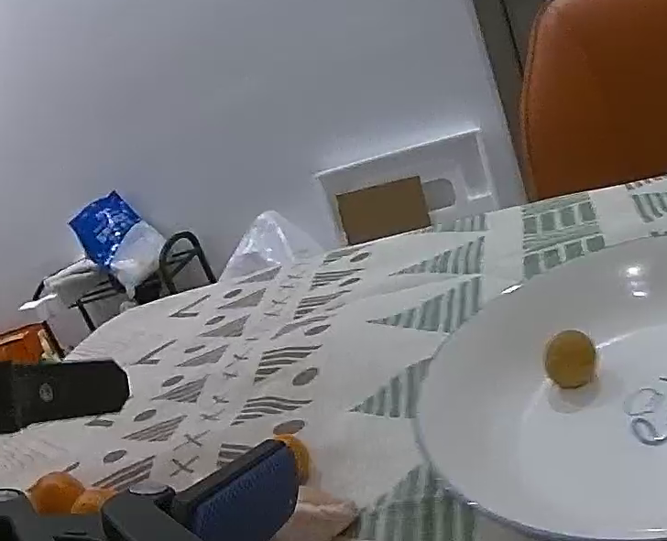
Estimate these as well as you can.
Question: Find the distance between point x=524, y=341 and point x=141, y=138. [meters]
Answer: 1.88

Question: What's the range from the camera to point x=524, y=341, in meters?
Answer: 0.32

Question: Depth of point x=311, y=16 from the viewer, in meters?
Answer: 1.71

Question: Measure how far point x=257, y=211 and point x=233, y=498 are from each other. [meters]
Answer: 1.90

Question: Tell me the distance from the viewpoint to point x=216, y=500. [meters]
Answer: 0.11

Question: Point x=141, y=138 closer than 1 m to the lens?
Answer: No

Question: Need the farther of point x=257, y=211 and point x=233, y=498 from the camera.
Answer: point x=257, y=211

